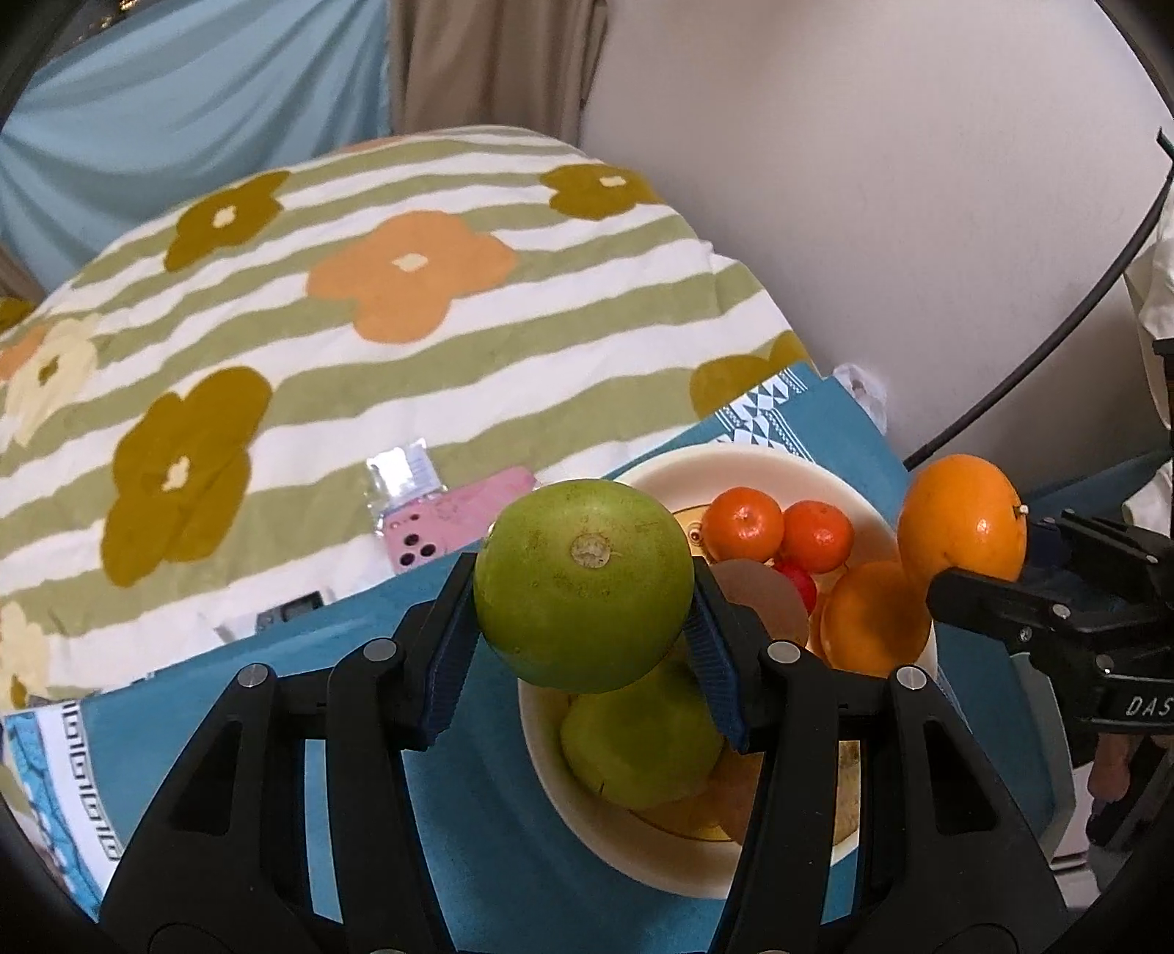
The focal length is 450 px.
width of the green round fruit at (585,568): 0.047 m
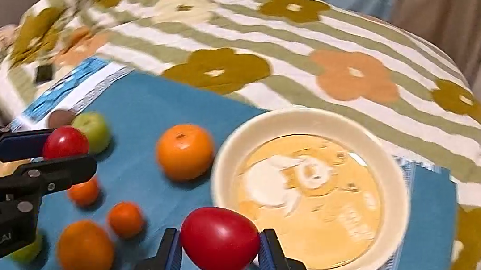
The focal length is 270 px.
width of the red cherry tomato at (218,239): 0.032 m
